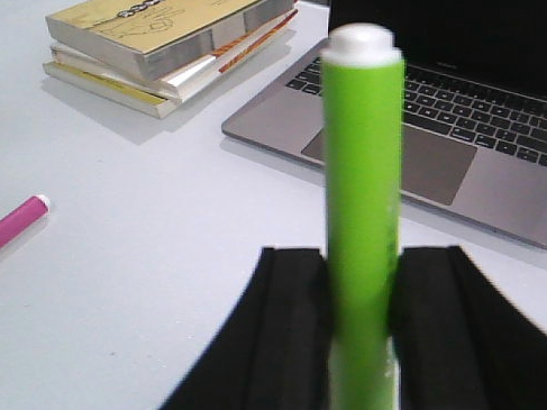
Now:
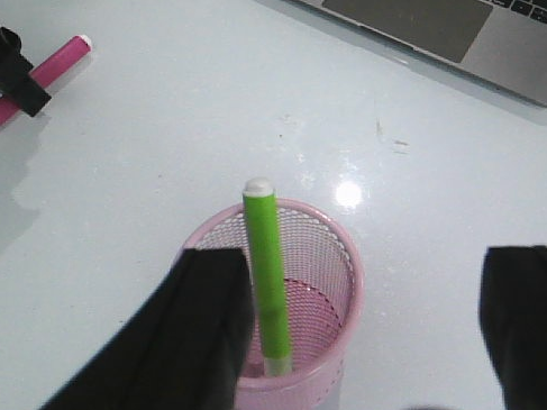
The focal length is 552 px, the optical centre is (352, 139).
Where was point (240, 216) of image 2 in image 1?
hidden
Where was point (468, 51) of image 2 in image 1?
[458, 193]
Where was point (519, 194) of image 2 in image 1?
hidden
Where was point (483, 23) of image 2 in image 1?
[469, 164]
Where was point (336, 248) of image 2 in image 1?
out of view
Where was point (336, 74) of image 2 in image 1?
[318, 224]
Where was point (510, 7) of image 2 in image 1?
[494, 147]
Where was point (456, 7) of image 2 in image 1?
[440, 149]
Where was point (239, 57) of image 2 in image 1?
[212, 211]
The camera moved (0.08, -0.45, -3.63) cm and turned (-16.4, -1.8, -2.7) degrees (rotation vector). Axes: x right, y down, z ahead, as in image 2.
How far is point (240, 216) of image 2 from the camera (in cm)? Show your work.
Same point in image 1: hidden, so can't triangulate
Depth by eye ≈ 27.6 cm
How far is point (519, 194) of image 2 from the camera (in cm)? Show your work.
Same point in image 1: hidden, so can't triangulate
Depth by eye ≈ 40.6 cm
